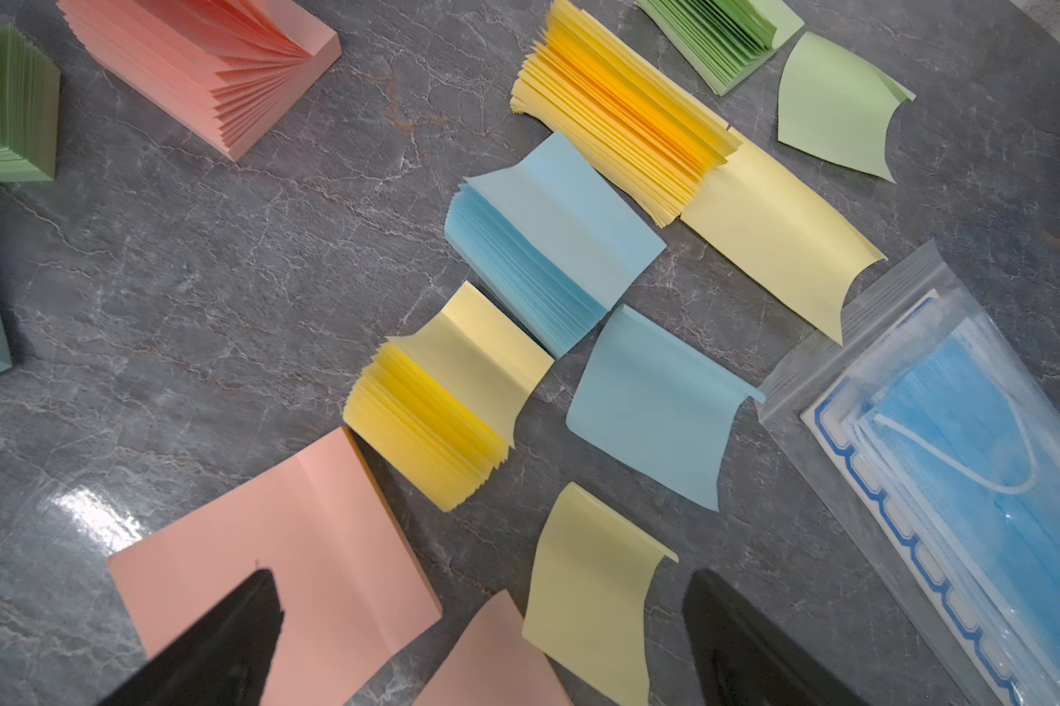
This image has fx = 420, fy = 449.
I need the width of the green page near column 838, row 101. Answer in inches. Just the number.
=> 3.2
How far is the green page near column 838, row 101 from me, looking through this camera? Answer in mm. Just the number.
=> 275
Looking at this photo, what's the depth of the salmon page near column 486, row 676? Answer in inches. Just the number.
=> 6.4
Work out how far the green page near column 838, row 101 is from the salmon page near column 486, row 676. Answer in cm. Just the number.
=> 37.9
